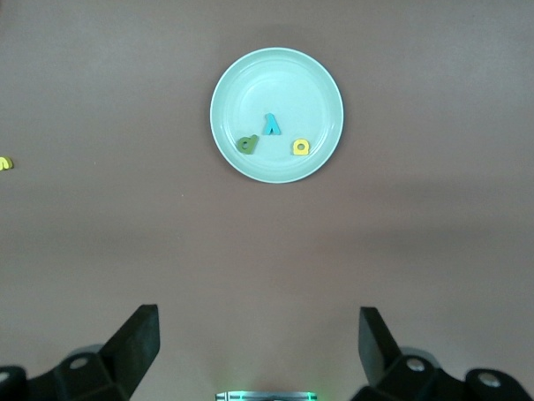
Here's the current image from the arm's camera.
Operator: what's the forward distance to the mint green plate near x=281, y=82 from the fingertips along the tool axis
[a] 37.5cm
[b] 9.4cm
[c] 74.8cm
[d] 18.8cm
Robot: a
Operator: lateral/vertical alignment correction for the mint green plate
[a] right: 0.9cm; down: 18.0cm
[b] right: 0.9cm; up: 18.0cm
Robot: b
